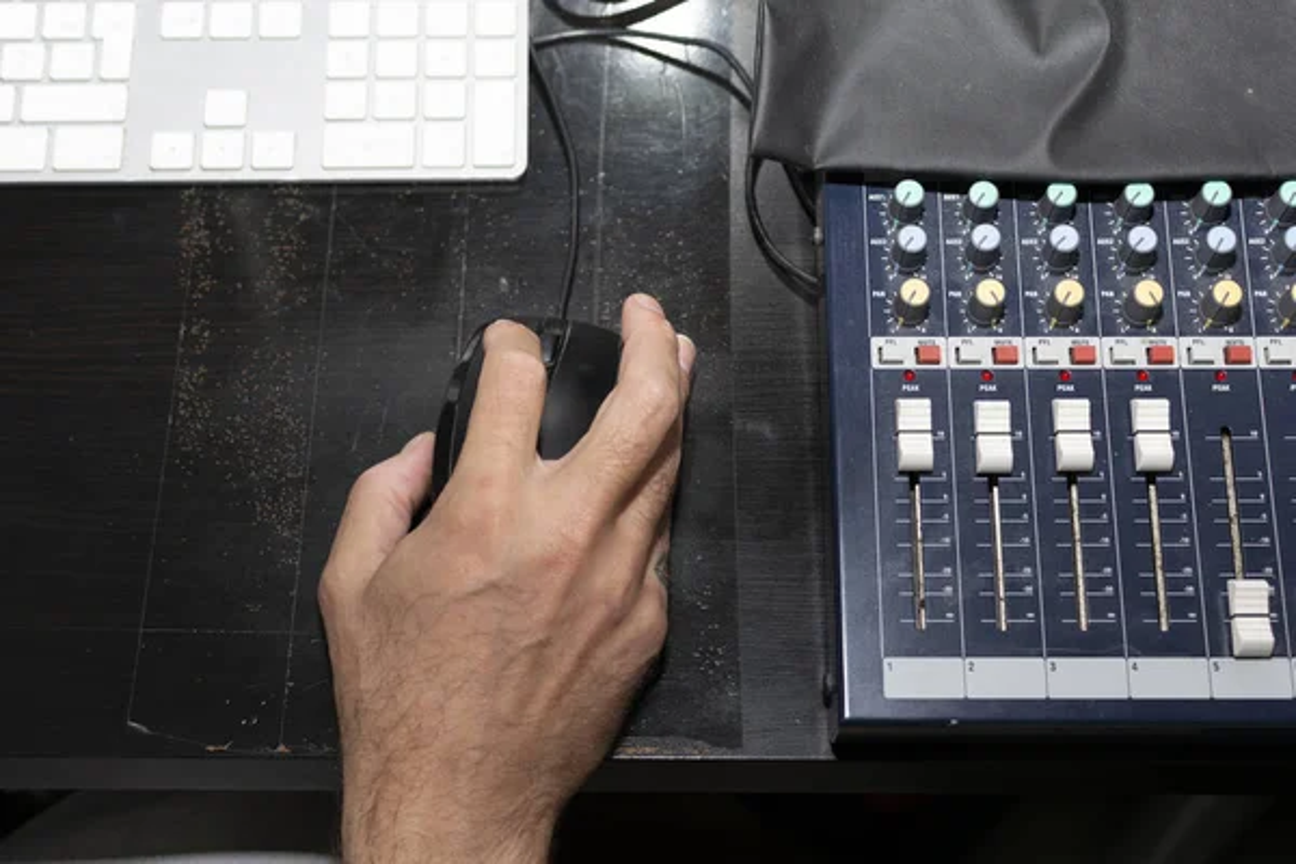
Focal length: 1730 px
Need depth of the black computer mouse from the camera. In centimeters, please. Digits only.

60.1

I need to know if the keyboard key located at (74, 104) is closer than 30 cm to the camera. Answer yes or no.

no

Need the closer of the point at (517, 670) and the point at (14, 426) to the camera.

point at (517, 670)

